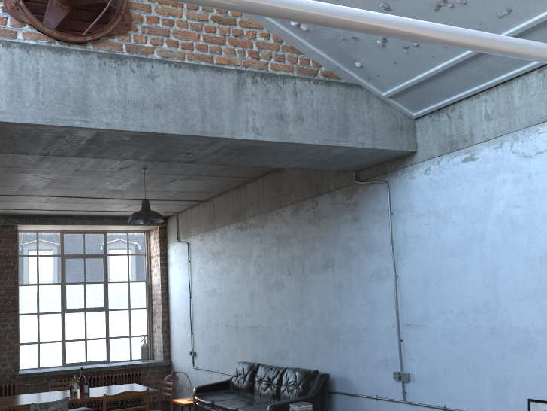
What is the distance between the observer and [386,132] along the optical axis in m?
6.96

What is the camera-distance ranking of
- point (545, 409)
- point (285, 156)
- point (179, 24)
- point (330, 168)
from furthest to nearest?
point (330, 168)
point (285, 156)
point (179, 24)
point (545, 409)

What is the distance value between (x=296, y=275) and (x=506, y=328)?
12.5 ft

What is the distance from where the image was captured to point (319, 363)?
8.74 metres

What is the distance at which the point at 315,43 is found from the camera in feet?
21.5

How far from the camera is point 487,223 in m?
6.21

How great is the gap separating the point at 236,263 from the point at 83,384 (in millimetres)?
3520

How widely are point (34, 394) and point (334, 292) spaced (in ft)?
13.5

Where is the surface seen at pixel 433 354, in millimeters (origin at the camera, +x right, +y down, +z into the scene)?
(1638, 1516, 6799)

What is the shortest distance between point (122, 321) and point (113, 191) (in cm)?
444

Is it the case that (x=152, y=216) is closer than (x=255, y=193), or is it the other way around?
(x=152, y=216)

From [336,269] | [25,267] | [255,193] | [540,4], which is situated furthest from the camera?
[25,267]

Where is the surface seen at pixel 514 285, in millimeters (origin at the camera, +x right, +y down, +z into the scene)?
(2125, 707, 5910)

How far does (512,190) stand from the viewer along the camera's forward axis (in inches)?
235

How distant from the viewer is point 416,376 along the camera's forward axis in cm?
703

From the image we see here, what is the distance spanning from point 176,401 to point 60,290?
4792 mm

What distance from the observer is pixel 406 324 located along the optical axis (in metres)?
7.19

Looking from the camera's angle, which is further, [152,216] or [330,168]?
[152,216]

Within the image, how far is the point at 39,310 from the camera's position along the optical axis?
13687 mm

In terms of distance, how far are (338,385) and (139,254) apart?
7639 mm

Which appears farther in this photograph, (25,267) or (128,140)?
(25,267)

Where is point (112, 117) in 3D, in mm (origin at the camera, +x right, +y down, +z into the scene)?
(-1359, -737, 5615)

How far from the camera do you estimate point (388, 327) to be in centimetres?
747
